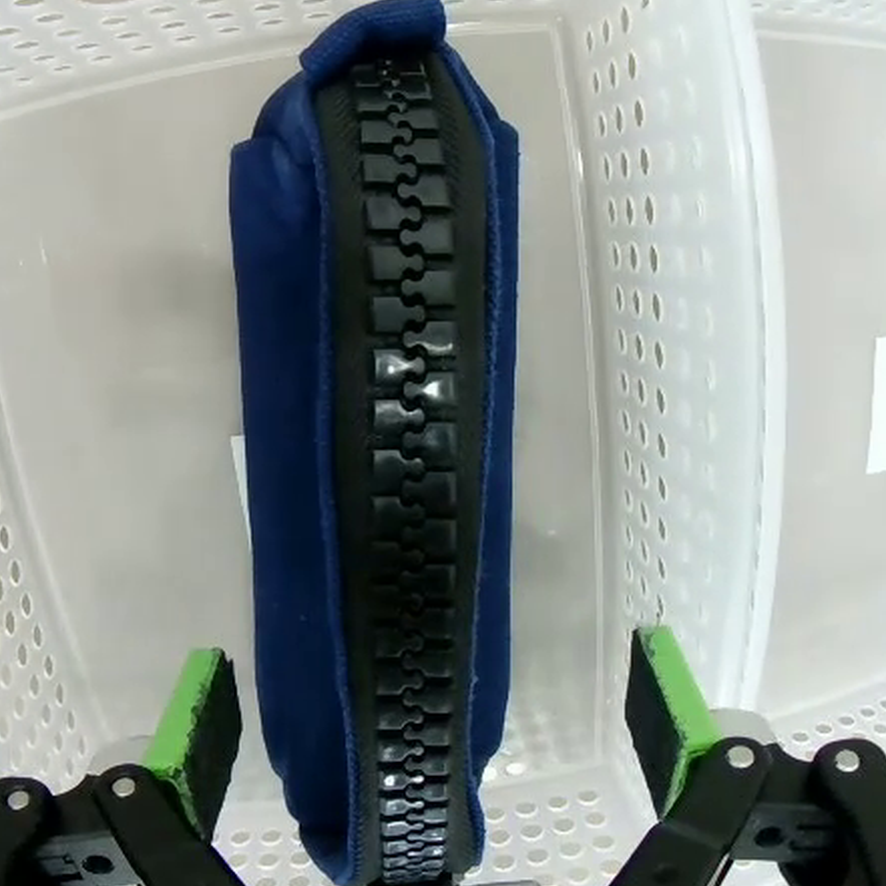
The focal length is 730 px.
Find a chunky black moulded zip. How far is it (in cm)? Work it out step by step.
Position in the image: (398, 133)
Opposite edges: (336, 475), (481, 467)
Apparent size = √((481 − 336)² + (475 − 467)²) = 145 px
Physical size ≈ 2.4 cm
Depth = focal length × physical size / apparent size = 730 × 2.4 / 145 = 12.1 cm
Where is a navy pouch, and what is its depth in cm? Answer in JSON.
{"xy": [376, 169], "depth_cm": 11.3}
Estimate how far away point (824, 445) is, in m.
0.219
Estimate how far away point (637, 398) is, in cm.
19.3
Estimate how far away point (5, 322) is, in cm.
19.8
